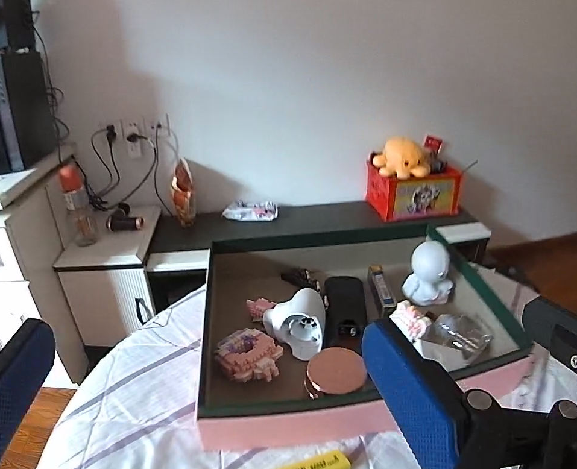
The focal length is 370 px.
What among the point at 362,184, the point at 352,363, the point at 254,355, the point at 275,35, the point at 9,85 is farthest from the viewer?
the point at 362,184

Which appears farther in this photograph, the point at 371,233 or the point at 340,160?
the point at 340,160

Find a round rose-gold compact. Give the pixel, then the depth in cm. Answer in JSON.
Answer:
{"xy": [336, 374], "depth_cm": 25.7}

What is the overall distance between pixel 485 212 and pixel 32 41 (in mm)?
2020

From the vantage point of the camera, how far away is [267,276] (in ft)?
1.47

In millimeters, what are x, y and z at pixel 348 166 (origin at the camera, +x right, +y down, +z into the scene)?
(236, -257, 1415)

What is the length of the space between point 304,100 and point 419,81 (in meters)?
0.48

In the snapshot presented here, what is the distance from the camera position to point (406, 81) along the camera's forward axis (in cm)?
130.6

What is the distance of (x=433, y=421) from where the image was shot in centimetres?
7.4

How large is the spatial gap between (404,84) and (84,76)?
3.923 feet

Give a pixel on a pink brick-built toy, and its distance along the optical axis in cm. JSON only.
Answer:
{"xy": [247, 353], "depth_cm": 30.6}

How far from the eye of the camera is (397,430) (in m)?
0.27

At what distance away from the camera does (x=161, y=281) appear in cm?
109.9

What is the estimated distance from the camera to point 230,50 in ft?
3.79

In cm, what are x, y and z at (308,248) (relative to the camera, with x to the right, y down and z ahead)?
(2.5, 1.6, 44.9)

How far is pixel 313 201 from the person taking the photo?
145.4cm

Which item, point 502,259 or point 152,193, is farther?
point 502,259

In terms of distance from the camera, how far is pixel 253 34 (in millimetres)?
1145

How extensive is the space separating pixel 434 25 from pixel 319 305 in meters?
1.37
